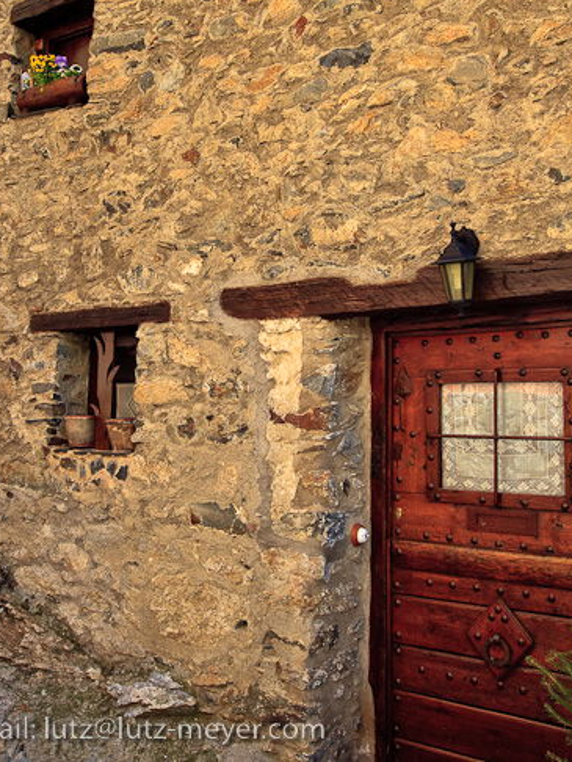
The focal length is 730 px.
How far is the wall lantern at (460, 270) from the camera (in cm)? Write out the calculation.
Opposite edges: (463, 227), (452, 305)
Real size ~ 28.3 cm
Apparent size = sqrt((463 - 452)**2 + (305 - 227)**2) = 79 px
Depth = focal length * real size / apparent size = 730 * 28.3 / 79 = 261.5 cm
